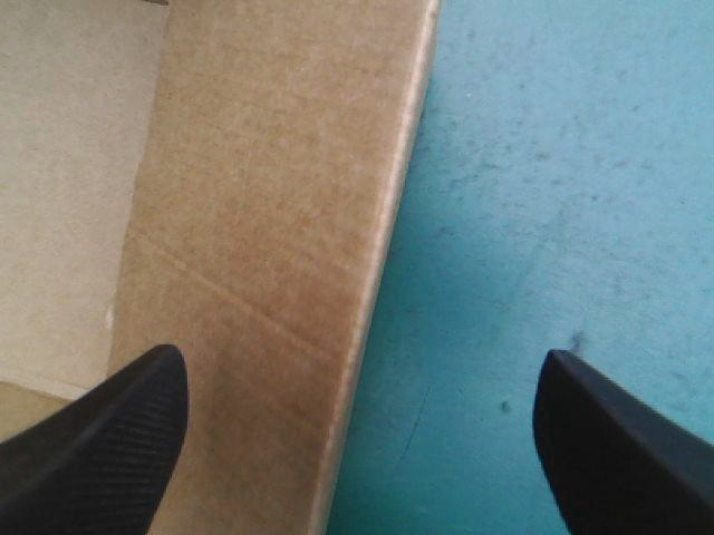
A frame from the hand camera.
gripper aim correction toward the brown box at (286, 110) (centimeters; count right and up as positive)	[-1.8, 5.6]
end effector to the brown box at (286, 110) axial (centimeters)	3.2
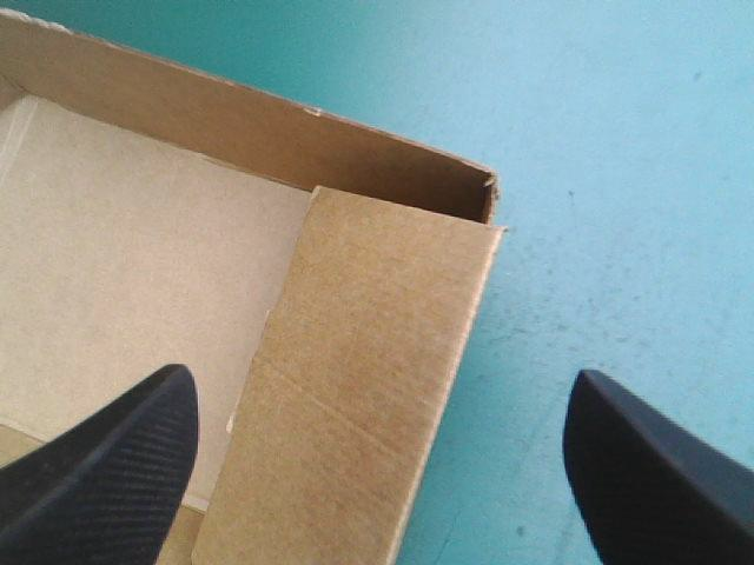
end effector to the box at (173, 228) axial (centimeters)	21.4
